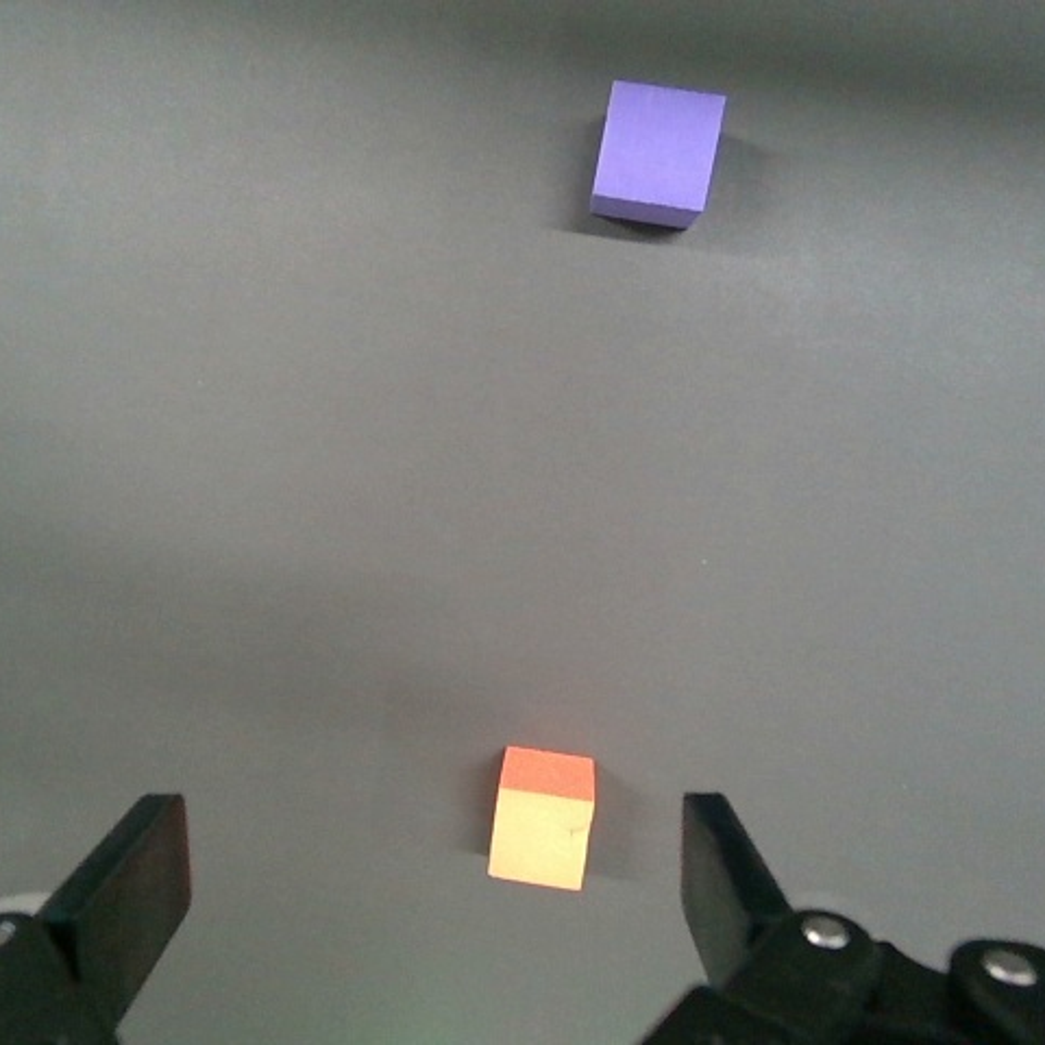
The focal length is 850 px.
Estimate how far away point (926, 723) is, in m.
0.539
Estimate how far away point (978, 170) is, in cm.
48.4
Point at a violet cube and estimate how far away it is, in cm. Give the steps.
Position in the image: (658, 146)
Endpoints: (602, 145), (712, 164)
Apparent size = √((712 - 602)² + (164 - 145)²) = 112 px
Physical size ≈ 5.9 cm
Distance from the camera = focal length · physical size / apparent size = 850 · 5.9 / 112 = 44.8 cm
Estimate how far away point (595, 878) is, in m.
0.583
